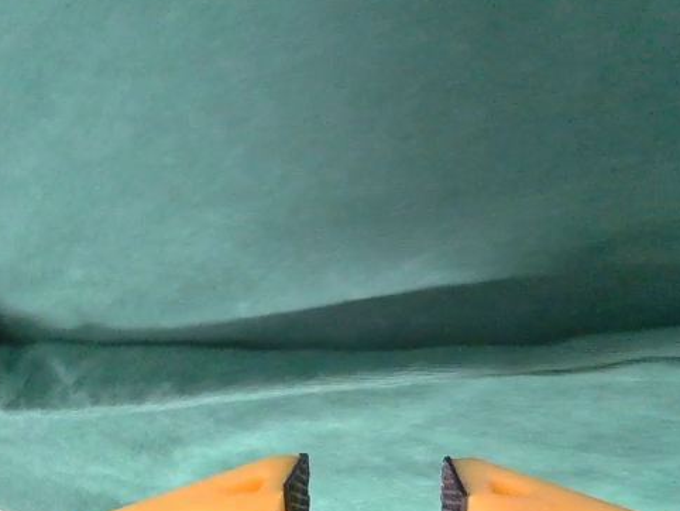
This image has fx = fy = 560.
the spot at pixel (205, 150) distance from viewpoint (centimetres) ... 11.8
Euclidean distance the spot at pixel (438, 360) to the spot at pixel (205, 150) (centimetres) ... 6.5
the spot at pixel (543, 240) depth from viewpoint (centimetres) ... 9.3
